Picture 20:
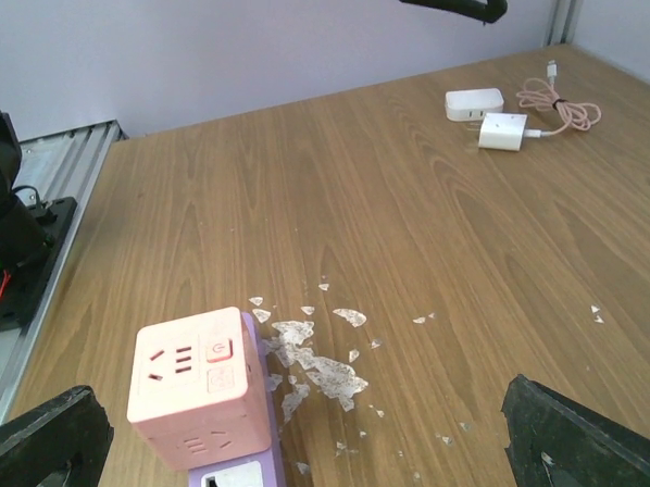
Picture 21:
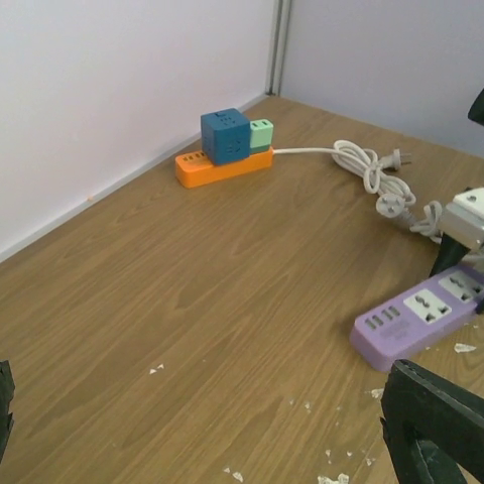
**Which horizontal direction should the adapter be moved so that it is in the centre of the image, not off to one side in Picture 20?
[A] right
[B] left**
[A] right

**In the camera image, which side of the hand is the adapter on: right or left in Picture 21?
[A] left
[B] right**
[B] right

